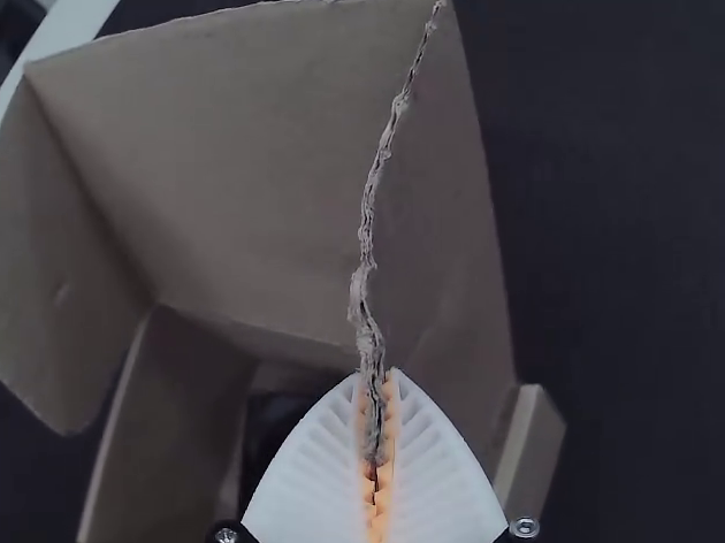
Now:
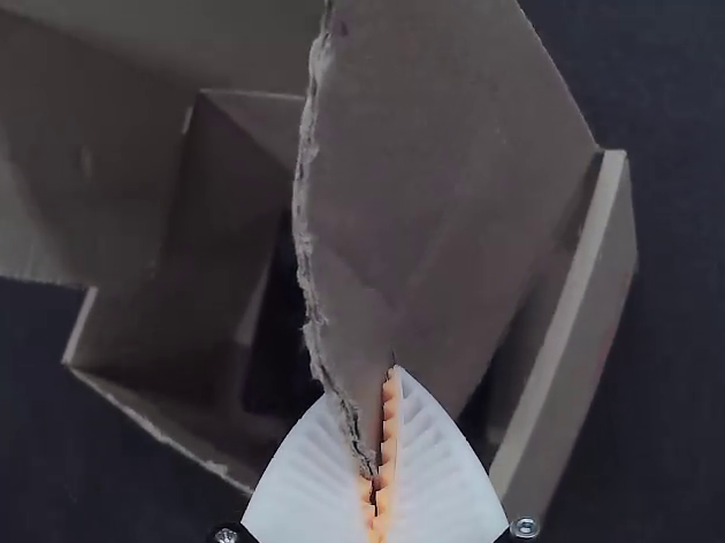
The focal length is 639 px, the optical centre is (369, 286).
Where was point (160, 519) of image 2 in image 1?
out of view
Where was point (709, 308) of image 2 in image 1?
[630, 500]
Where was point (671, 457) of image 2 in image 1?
out of view
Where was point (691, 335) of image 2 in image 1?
[610, 523]
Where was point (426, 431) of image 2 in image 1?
moved
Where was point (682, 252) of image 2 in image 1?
[611, 448]
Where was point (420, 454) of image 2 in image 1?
moved
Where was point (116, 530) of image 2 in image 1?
out of view
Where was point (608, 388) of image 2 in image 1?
out of view
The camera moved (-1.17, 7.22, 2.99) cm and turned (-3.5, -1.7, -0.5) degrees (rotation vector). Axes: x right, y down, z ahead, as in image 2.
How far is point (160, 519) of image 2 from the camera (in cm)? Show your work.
Same point in image 1: out of view, so can't triangulate
Estimated depth ≈ 29.0 cm
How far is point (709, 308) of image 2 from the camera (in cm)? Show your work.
Same point in image 1: (630, 500)
Lens distortion: too large to triangulate
Estimated depth ≈ 21.5 cm
